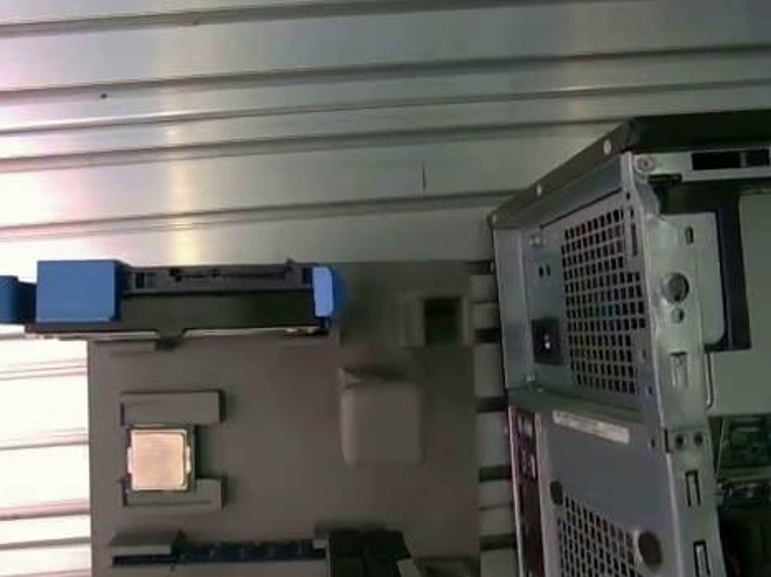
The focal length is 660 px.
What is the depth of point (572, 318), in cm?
30.8
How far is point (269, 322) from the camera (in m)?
0.22
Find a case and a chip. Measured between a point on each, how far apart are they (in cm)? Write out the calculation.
Case: at (621, 403), depth ≈ 26.1 cm
Chip: at (160, 462), depth ≈ 35.3 cm
Difference in the image plane ≈ 21.1 cm
Depth difference = 35.3 − 26.1 = 9.2 cm
Distance = √(difference in the image plane² + depth difference²) = √(21.1² + 9.2²) = 23.0 cm
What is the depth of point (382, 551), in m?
0.15
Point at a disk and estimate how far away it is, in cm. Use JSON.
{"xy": [167, 300], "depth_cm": 22.2}
